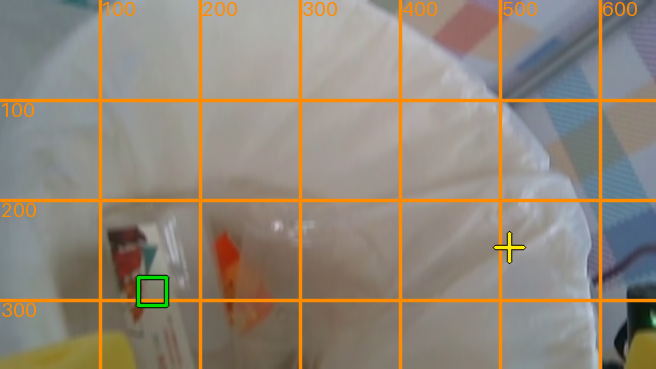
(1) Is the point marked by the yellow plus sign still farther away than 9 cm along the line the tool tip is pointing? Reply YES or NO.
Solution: YES.
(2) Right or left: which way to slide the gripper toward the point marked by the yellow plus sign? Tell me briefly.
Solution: Going by the photo, right.
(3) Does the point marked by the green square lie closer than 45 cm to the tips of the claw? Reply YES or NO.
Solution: YES.
